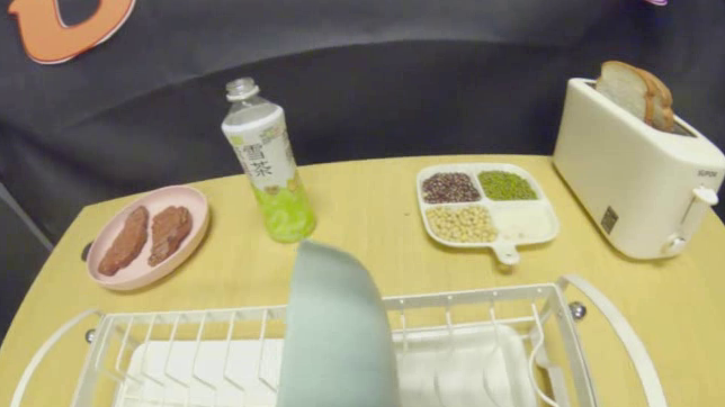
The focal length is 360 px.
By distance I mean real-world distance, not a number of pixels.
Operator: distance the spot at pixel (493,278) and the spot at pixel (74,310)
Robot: 0.539 meters
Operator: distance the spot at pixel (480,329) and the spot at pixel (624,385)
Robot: 0.173 meters
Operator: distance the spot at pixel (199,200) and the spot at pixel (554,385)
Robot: 0.519 meters
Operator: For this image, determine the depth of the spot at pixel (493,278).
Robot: 0.366 meters
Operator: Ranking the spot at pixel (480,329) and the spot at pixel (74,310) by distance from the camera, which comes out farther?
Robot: the spot at pixel (74,310)
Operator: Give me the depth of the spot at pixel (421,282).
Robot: 0.367 meters
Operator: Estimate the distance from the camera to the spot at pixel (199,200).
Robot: 0.508 meters
